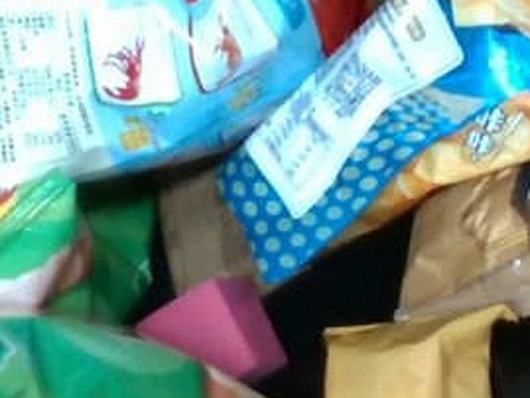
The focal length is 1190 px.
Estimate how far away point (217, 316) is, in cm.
42.6
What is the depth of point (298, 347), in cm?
43.3
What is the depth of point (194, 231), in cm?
48.8
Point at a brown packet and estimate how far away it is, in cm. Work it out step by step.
Location: (485, 237)
Endpoints: (478, 179), (485, 307)
Apparent span = sqrt((485 - 478)^2 + (307 - 179)^2) = 128 px
True span: about 4.2 cm
Distance = focal length * true span / apparent span = 1190 * 4.2 / 128 = 39.0 cm
